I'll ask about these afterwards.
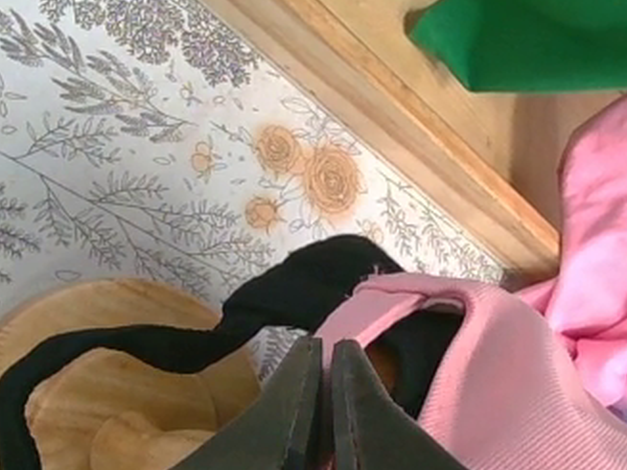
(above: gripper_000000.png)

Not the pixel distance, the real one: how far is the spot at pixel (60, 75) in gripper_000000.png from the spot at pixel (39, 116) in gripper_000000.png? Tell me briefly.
It comes to 0.9 in.
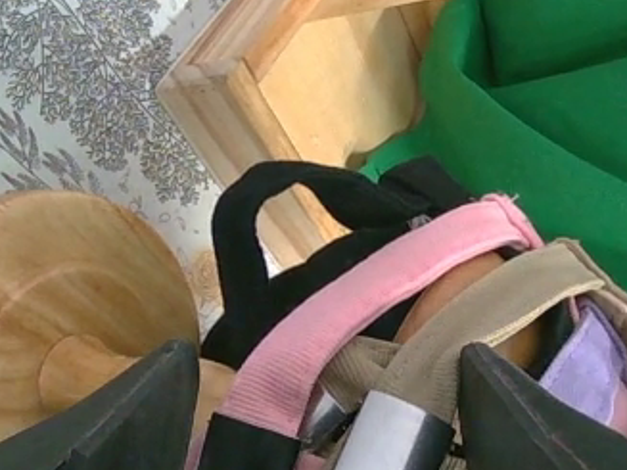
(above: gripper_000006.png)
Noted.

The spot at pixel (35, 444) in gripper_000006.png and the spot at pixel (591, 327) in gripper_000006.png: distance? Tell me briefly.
I get 4.9 in.
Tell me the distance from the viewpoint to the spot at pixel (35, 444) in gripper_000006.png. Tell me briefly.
The spot at pixel (35, 444) in gripper_000006.png sits about 3.6 in away.
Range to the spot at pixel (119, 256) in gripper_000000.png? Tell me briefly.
I'd estimate 14.2 in.
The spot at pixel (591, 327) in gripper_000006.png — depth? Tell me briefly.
The spot at pixel (591, 327) in gripper_000006.png sits about 6.7 in away.
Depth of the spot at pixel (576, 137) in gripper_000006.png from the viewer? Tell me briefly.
It's about 17.0 in away.
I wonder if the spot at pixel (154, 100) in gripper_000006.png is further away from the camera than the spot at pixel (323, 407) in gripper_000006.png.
Yes.
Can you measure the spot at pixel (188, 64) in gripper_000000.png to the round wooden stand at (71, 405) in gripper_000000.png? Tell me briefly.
7.3 in or so.
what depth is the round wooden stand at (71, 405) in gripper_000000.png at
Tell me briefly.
Somewhere near 12.1 in.
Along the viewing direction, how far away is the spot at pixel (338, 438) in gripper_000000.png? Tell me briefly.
3.7 in or so.
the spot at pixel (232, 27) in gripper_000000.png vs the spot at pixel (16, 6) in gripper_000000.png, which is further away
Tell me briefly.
That's the spot at pixel (232, 27) in gripper_000000.png.
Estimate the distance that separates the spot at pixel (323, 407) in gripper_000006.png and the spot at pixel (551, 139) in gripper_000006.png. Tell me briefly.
Somewhere around 13.4 in.
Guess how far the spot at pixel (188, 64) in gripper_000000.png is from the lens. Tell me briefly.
Somewhere near 15.6 in.
